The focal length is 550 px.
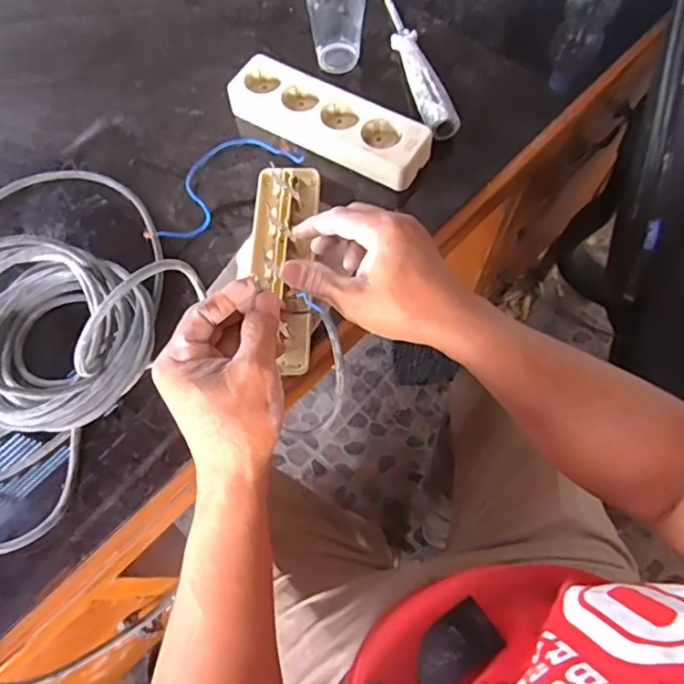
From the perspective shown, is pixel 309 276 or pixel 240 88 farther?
pixel 240 88

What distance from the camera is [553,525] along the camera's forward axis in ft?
1.924

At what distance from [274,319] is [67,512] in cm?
22.1

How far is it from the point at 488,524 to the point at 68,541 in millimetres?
451

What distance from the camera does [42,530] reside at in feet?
1.299

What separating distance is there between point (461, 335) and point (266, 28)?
445mm

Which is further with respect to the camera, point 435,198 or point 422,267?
point 435,198

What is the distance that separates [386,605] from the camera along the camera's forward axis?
549 mm

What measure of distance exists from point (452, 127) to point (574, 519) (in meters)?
0.422

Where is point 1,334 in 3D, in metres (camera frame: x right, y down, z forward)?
(-0.285, -0.006, 0.449)

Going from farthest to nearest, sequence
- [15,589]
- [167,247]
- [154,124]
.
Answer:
[154,124] > [167,247] > [15,589]

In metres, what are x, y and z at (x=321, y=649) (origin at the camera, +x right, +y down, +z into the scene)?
(-0.022, 0.310, 0.539)

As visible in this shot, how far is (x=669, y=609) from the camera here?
283 millimetres

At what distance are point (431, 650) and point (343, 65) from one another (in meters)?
0.546

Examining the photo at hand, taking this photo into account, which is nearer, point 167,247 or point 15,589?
point 15,589

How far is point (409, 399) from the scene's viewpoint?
1.256 meters

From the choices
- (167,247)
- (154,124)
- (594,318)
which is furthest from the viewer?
(594,318)

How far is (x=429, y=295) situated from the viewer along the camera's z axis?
0.384m

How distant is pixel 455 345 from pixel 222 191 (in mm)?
279

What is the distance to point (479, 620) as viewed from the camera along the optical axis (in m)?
0.361

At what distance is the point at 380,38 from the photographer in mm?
594

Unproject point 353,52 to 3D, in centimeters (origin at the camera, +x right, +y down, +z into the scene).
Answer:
(1.1, -30.4, 59.1)

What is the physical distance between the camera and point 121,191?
527 millimetres
